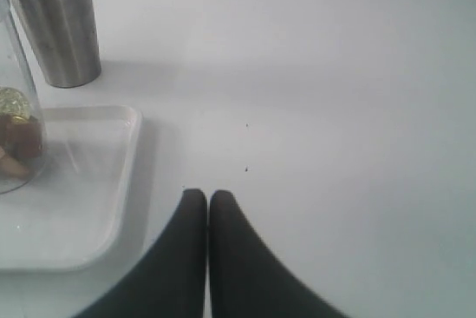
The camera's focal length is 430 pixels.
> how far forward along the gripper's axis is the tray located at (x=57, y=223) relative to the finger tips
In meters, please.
0.172 meters.
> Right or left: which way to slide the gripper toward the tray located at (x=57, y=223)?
Left.
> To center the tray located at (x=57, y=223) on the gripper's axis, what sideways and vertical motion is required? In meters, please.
Left by 0.107 meters / down by 0.111 meters.
